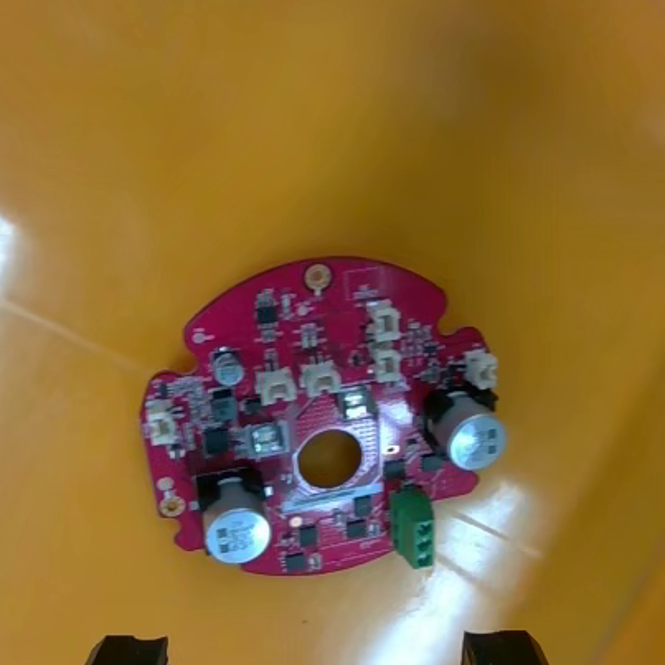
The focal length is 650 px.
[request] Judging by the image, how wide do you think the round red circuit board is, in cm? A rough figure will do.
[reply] 9
